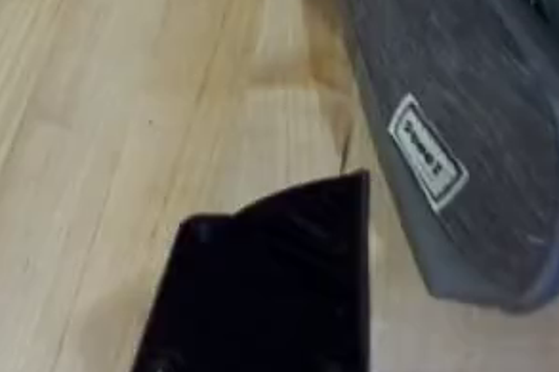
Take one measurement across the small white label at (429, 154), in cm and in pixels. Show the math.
Real size ~ 3.9 cm
Endpoints: (400, 103), (453, 196)
Apparent size = sqrt((453 - 400)**2 + (196 - 103)**2) = 107 px
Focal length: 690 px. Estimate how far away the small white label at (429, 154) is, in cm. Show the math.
Distance = focal length * real size / apparent size = 690 * 3.9 / 107 = 25.1 cm
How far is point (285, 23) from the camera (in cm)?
32.1
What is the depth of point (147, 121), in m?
0.29
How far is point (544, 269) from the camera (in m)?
0.22
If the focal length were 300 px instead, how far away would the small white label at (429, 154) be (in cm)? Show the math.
Distance = focal length * real size / apparent size = 300 * 3.9 / 107 = 10.9 cm
